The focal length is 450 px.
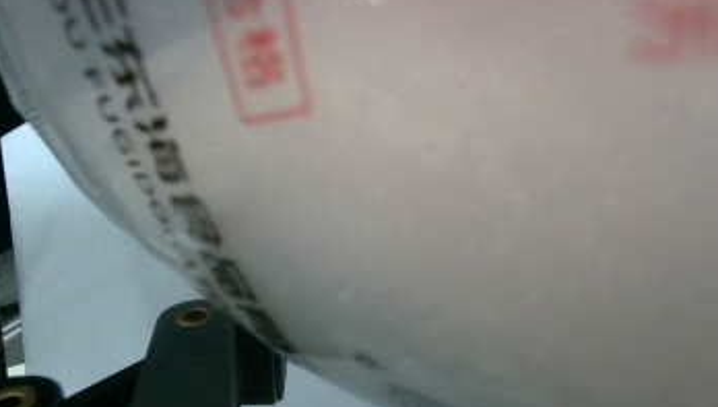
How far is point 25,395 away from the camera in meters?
0.06

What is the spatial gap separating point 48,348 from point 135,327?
0.04 metres

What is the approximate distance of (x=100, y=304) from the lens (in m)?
0.18

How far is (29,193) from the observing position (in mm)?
245

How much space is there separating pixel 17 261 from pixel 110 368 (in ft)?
0.32

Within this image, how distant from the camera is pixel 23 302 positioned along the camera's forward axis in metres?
0.19

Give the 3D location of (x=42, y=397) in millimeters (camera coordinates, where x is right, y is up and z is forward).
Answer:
(-47, -29, 62)

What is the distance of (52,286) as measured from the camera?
0.19 meters

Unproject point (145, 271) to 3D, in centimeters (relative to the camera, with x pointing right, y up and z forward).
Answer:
(-9.3, -3.0, 18.9)

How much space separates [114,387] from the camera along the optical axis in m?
0.07

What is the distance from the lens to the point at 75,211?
226 millimetres

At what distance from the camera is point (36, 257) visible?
0.688 feet

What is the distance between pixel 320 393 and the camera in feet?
0.46

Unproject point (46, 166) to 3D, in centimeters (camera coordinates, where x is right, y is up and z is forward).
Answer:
(-18.9, 2.3, 25.9)
